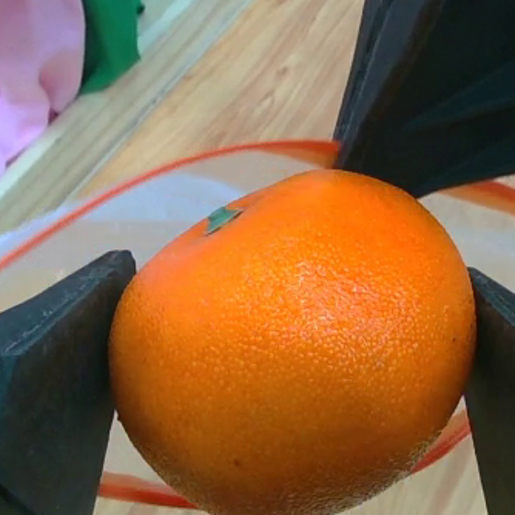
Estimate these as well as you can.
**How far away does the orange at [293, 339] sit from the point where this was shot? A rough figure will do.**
Measured from the camera, the orange at [293, 339] is 0.10m away.

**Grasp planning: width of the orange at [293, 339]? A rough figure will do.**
The orange at [293, 339] is roughly 0.07m across.

